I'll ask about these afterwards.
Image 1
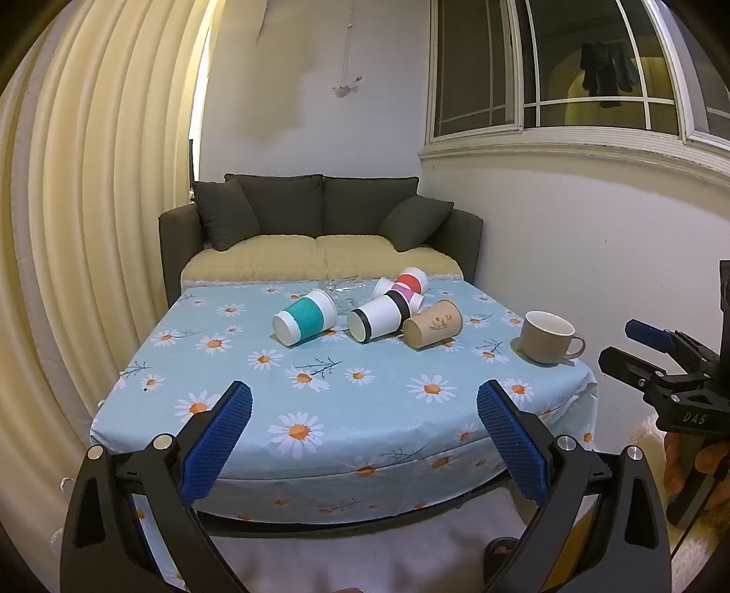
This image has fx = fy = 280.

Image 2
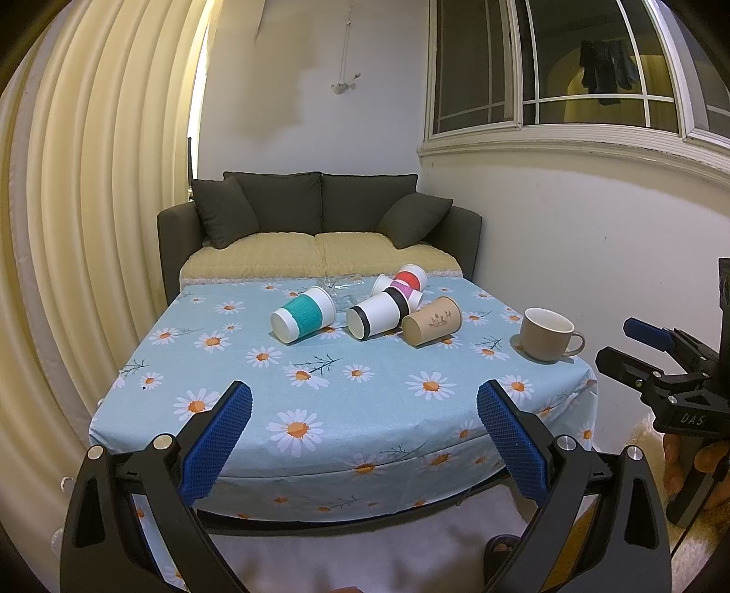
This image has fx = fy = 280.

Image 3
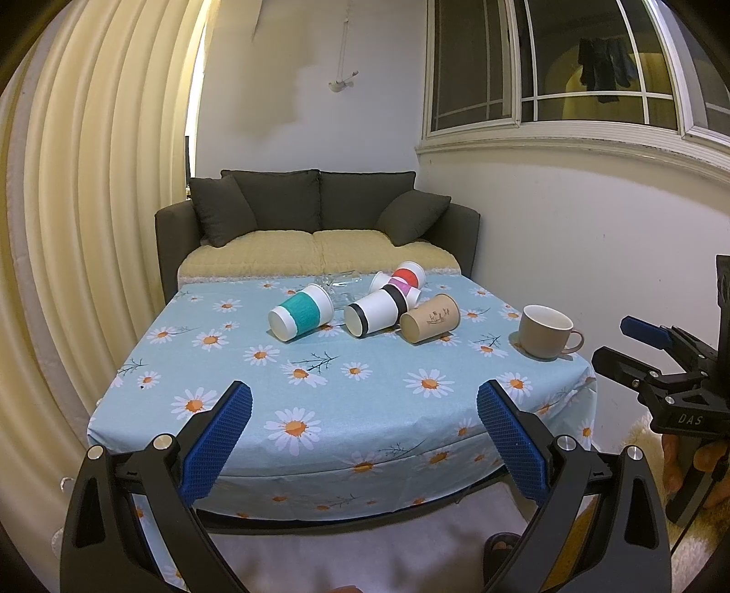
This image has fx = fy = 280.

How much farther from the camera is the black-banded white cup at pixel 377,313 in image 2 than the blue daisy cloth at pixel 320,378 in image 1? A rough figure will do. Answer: 86 millimeters
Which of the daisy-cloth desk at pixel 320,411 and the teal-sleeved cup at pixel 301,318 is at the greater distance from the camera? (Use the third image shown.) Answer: the teal-sleeved cup
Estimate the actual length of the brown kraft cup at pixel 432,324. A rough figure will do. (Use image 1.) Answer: 108 millimeters
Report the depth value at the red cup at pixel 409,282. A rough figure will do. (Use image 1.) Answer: 610 millimeters
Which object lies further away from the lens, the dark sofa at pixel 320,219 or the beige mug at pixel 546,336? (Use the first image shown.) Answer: the dark sofa
